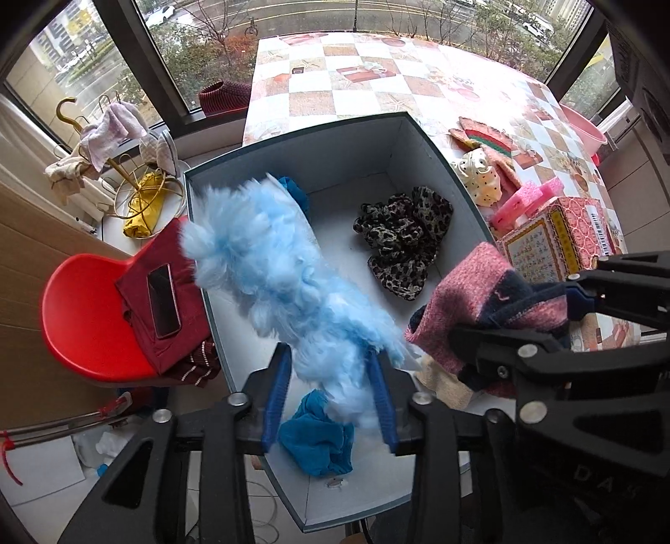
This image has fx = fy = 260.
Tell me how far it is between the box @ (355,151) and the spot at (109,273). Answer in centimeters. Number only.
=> 60.5
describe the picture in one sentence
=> A robot gripper reaches over a grey bin with fluffy blue and other fabric items in it, with a cloth-covered table by the windows and a red chair with a phone on it to the left.
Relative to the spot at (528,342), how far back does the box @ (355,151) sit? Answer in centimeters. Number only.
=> 16.0
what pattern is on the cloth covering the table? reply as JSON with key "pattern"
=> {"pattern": "checkered"}
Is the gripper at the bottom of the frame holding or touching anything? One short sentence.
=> It appears to have a fluffy light blue item between its jaws.
